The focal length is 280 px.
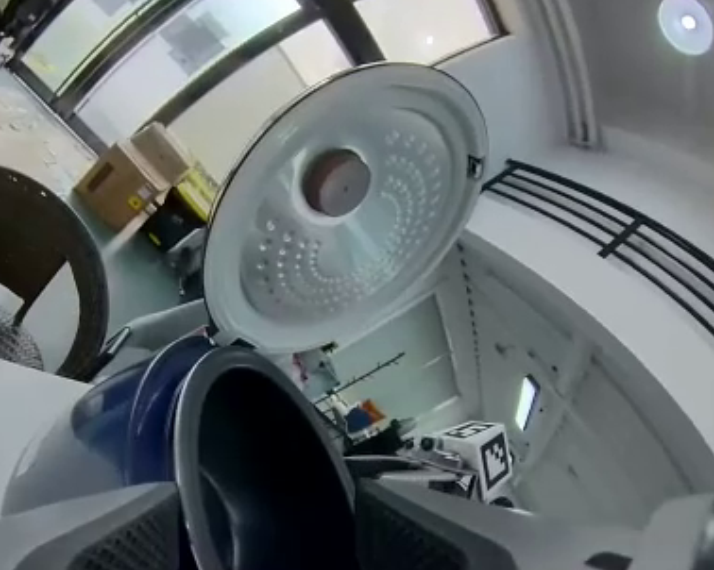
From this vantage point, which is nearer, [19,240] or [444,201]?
[444,201]

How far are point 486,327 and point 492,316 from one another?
47.8 cm

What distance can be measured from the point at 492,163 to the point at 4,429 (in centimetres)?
447.4

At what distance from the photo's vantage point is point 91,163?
1.919 metres

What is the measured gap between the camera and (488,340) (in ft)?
15.433

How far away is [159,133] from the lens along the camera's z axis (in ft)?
6.450

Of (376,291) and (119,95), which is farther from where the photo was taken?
(119,95)

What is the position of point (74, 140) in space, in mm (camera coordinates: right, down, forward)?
(-2464, -1568, 1828)

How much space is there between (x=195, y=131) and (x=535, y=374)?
15.561ft

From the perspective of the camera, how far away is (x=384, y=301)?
13.87 inches

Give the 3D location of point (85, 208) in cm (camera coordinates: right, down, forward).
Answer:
(-188.1, -68.1, 152.1)

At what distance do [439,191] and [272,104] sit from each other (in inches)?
123.42

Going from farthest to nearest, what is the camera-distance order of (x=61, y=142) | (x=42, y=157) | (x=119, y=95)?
(x=119, y=95)
(x=61, y=142)
(x=42, y=157)

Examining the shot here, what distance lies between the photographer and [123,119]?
212.9cm

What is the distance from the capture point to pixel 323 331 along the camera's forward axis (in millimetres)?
316

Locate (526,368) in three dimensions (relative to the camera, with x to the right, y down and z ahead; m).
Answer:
(2.300, 1.007, 3.721)

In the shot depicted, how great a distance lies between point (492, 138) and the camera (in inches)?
141.67

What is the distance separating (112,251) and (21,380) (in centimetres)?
200.6

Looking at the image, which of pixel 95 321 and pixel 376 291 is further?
pixel 95 321

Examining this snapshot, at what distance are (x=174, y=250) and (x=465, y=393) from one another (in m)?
6.488

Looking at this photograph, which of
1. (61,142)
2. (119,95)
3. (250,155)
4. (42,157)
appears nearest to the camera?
(250,155)

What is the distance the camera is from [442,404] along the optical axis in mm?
6398

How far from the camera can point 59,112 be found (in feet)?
5.628
